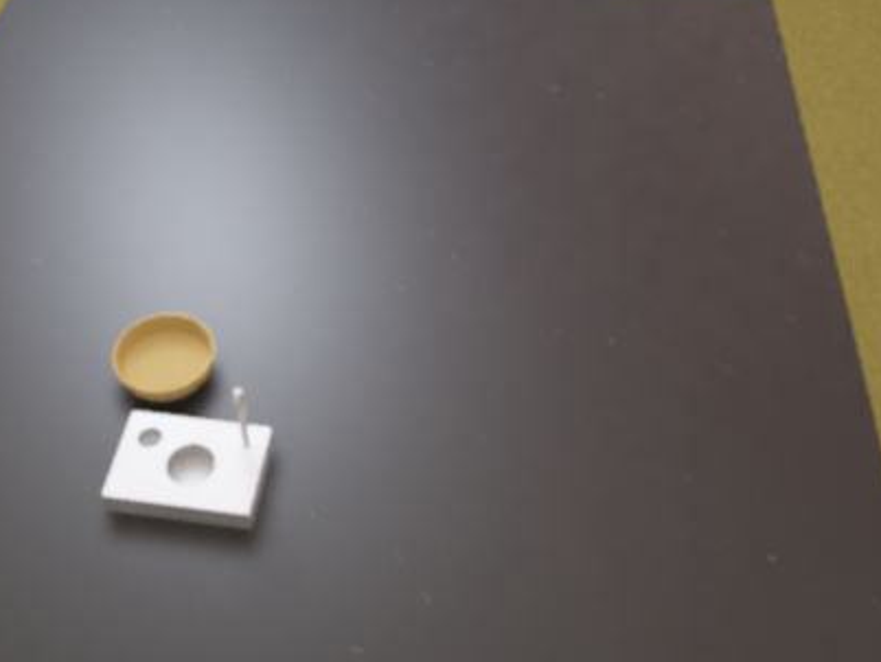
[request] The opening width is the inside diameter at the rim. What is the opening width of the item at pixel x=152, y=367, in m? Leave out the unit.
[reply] 0.07
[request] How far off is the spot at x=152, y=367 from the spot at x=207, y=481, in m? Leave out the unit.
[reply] 0.11
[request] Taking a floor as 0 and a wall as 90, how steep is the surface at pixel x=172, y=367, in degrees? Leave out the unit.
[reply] 0
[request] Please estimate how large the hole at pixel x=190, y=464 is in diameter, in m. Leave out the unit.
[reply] 0.03
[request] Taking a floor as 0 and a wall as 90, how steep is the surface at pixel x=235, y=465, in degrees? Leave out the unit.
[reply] 0
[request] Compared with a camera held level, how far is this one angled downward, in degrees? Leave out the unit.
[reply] 50
